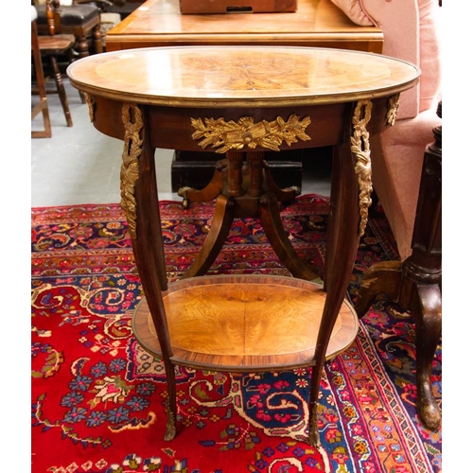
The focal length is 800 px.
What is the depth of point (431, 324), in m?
1.76
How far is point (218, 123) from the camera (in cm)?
136.4
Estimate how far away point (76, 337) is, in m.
1.98
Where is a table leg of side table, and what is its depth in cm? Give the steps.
Position in the image: (148, 237)
Opposite edges: (129, 107), (174, 433)
Size in pixels = sqrt((174 - 129)**2 + (433 - 107)**2) = 329 px
True size ~ 61.2 cm
Distance from the camera = focal length * true size / size in pixels = 800 * 61.2 / 329 = 148.8 cm
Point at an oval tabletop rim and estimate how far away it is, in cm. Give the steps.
Position in the image: (239, 91)
Opposite edges: (69, 77), (418, 77)
Size in pixels = 418 - 69 = 349 px
True size ~ 62.7 cm
Distance from the camera = focal length * true size / size in pixels = 800 * 62.7 / 349 = 143.7 cm
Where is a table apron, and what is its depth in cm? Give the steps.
Position in the image: (230, 121)
Opposite edges: (94, 124), (386, 124)
Size in pixels = 386 - 94 = 292 px
True size ~ 51.3 cm
Distance from the camera = focal length * true size / size in pixels = 800 * 51.3 / 292 = 140.5 cm
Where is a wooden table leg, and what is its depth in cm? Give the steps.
Position in the image: (340, 240)
Opposite edges: (311, 442), (362, 101)
Size in pixels = sqrt((362 - 311)**2 + (442 - 101)**2) = 345 px
True size ~ 65.6 cm
Distance from the camera = focal length * true size / size in pixels = 800 * 65.6 / 345 = 152.1 cm
